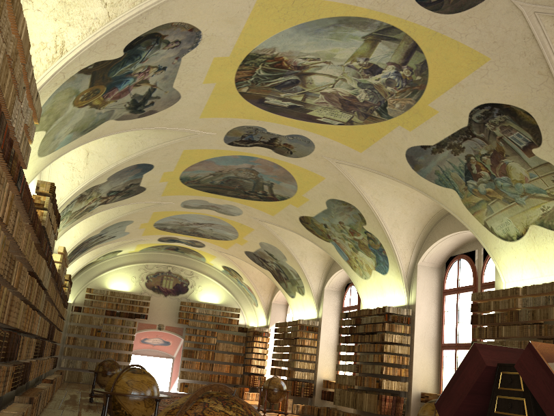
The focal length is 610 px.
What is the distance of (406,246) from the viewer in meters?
18.7

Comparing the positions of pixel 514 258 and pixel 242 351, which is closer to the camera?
pixel 514 258

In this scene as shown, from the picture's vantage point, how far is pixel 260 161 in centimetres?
1793

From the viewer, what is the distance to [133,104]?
40.4 feet

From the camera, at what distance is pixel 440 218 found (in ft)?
59.1

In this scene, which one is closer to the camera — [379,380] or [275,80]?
[275,80]

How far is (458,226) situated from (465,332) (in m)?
3.09

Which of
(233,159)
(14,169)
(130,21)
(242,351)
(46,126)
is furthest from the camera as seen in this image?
(242,351)

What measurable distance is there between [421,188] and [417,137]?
2.12 m

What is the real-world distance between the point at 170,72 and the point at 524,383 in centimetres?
881

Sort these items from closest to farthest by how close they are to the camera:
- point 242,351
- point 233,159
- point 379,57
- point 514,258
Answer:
point 379,57, point 514,258, point 233,159, point 242,351

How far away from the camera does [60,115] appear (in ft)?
34.5

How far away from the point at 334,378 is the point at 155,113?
16019mm

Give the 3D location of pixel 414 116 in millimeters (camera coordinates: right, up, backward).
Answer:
(2984, 1972, -13123)

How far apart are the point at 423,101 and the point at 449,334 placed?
333 inches

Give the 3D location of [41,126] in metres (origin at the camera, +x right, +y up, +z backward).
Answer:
(-3.96, 1.37, -10.16)

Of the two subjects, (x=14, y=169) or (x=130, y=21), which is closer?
(x=14, y=169)

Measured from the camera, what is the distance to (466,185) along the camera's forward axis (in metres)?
14.2

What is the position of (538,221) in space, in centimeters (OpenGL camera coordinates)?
(561, -29, -1300)

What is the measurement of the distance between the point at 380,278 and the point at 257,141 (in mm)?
6909

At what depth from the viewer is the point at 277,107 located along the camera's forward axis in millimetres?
14088

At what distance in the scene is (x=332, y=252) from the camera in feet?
73.3

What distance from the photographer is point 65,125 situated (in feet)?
36.6
